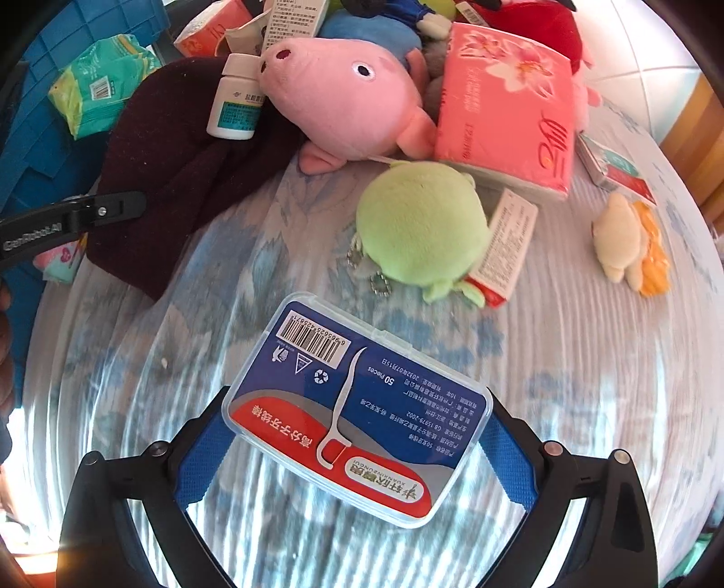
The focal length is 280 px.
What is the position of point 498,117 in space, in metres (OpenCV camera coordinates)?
(0.083, -0.112, 0.118)

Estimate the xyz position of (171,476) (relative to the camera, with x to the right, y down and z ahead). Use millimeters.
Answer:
(-53, 48, 55)

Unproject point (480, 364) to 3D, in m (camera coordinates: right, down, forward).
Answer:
(0.065, 0.029, 0.134)

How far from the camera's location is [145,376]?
13.8 cm

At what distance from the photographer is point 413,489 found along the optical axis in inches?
2.89

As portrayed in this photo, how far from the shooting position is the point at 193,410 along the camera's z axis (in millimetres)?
132

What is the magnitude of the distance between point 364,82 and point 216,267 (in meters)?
0.144

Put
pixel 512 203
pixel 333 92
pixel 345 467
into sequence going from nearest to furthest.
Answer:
pixel 345 467 → pixel 333 92 → pixel 512 203

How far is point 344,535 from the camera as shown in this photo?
10.8cm

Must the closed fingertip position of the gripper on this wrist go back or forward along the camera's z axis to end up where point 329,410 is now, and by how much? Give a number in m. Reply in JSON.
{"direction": "back", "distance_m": 0.046}

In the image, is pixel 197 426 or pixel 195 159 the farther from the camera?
pixel 195 159

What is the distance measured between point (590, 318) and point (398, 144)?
0.173 m

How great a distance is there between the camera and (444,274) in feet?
0.430

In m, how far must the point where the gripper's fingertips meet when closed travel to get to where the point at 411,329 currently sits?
0.040

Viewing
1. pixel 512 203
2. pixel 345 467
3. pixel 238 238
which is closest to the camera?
pixel 345 467

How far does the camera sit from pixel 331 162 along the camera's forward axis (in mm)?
179

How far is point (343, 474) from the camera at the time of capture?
0.076m

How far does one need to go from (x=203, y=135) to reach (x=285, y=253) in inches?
4.41

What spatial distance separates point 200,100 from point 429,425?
23.6 centimetres

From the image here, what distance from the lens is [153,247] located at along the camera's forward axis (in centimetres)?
15.2

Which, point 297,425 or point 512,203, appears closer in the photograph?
point 297,425

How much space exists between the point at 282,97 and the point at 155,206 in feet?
0.381

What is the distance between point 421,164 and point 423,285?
0.213ft

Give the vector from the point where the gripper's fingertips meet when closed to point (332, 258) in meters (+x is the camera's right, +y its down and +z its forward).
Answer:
(-0.015, -0.065, 0.028)

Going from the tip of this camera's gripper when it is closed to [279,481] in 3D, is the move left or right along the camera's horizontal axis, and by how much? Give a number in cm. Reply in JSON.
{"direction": "left", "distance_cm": 4.1}

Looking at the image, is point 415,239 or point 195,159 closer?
point 415,239

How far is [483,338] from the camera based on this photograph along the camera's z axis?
13.9 centimetres
